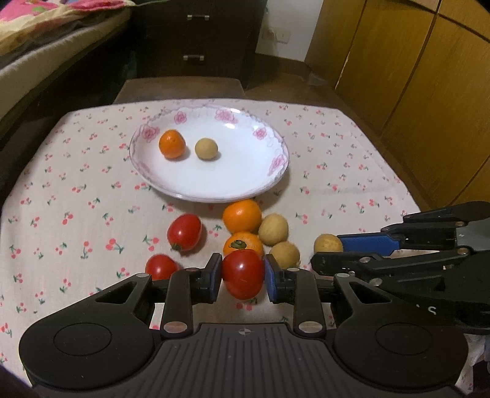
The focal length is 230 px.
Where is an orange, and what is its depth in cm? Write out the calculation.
Position in the image: (244, 214)
Edges: (223, 221), (261, 212)
Size in pixels = √((261 − 223)² + (221 − 212)²) = 39 px
Actual size ≈ 3.5 cm
Depth = focal length × actual size ÷ size in pixels = 230 × 3.5 ÷ 39 = 20.6 cm
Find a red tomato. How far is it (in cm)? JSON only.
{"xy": [242, 268], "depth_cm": 13.8}
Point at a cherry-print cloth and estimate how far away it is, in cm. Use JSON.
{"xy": [84, 224], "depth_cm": 19.2}
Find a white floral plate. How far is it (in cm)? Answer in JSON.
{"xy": [250, 162], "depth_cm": 28.5}
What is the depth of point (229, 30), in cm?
77.8
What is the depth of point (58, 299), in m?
0.140
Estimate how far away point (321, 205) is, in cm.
26.8
